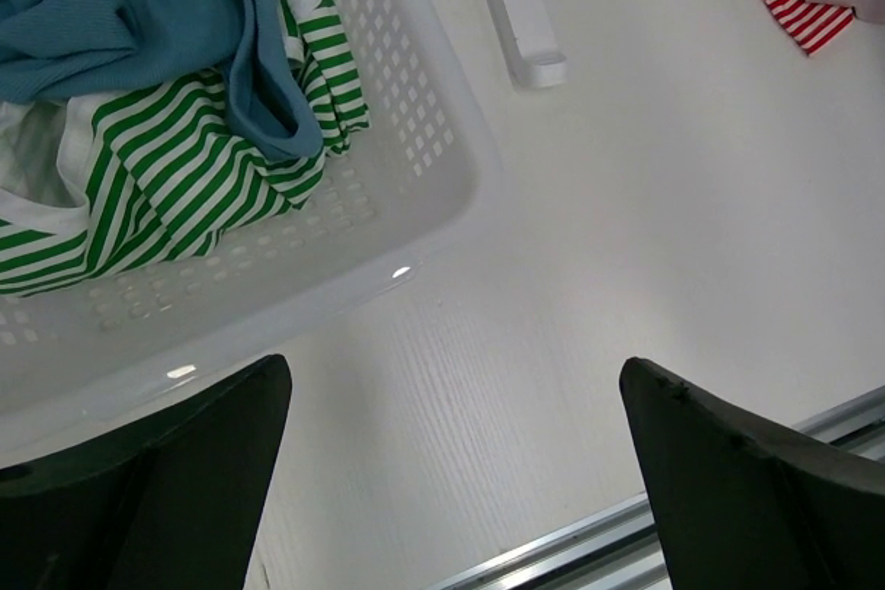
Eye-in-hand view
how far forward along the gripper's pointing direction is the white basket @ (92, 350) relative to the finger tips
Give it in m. 0.093 m
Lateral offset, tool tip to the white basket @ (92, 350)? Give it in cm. left by 20.5 cm
